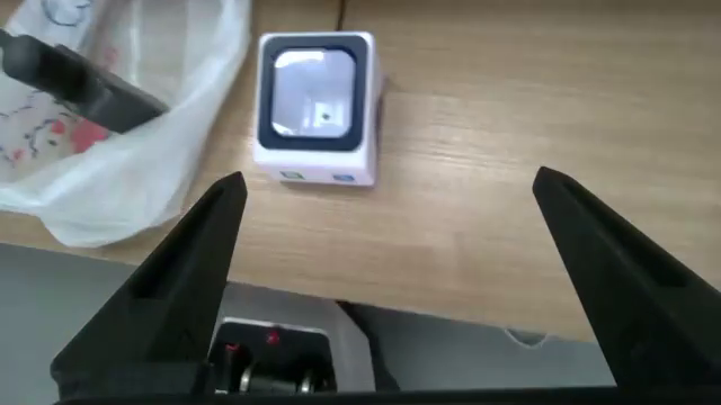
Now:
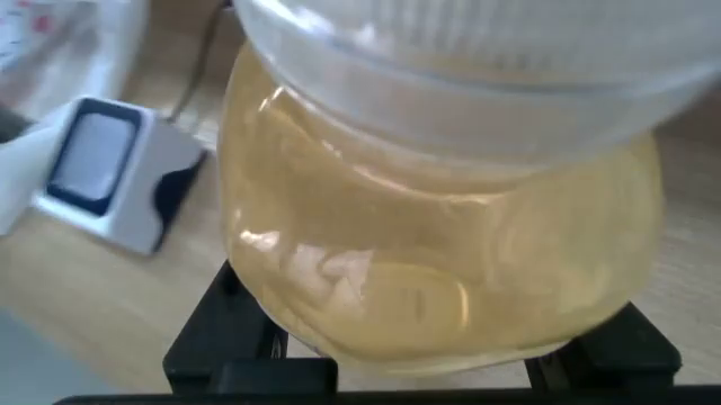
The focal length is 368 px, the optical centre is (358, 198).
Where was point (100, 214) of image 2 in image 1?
[351, 148]
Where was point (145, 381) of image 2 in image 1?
[424, 290]
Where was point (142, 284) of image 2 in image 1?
[373, 213]
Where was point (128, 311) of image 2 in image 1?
[371, 240]
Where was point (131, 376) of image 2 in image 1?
[406, 291]
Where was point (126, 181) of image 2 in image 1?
[368, 109]
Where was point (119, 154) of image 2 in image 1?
[344, 85]
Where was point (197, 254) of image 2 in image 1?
[420, 170]
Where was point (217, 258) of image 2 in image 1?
[443, 167]
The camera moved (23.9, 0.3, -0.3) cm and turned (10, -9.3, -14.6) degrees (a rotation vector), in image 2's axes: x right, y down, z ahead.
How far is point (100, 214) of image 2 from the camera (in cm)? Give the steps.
In image 1: (351, 148)
Lens distortion: small
Without the rotation = (351, 148) rotated by (-10, 9.3, 14.6) degrees = (415, 219)
Disparity in x = 415 - 100 = 315 px
Pixels from centre = 415 - 358 = 57 px
Depth = (focal length * move right - pixels from centre * move ahead) / disparity = (368 * 23.9 - 57 * (-0.3)) / 315 = (8795.2 - (-17.1)) / 315 = 8812.3 / 315 = 28.0 cm
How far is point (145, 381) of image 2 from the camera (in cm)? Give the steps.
In image 1: (424, 290)
Lens distortion: small
Without the rotation = (424, 290) rotated by (-10, 9.3, 14.6) degrees = (457, 391)
Disparity in x = 457 - 145 = 312 px
Pixels from centre = 457 - 358 = 99 px
Depth = (focal length * move right - pixels from centre * move ahead) / disparity = (368 * 23.9 - 99 * (-0.3)) / 312 = (8795.2 - (-29.7)) / 312 = 8824.9 / 312 = 28.3 cm
